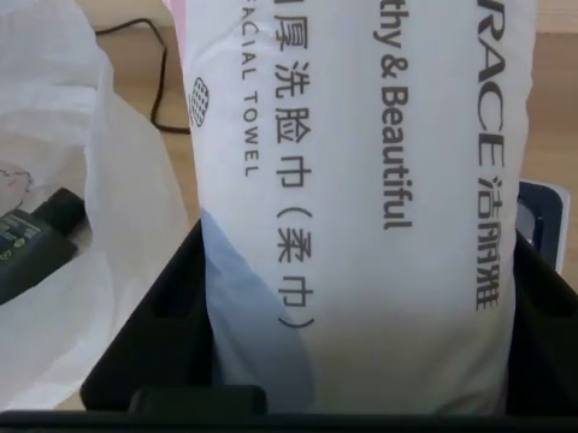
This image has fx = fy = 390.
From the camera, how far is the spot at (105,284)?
23 cm
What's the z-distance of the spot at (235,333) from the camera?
8 cm
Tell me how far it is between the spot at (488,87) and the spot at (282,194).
4 cm
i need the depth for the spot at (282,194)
7 cm
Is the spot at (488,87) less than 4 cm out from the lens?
no
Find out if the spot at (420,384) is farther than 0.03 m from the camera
yes
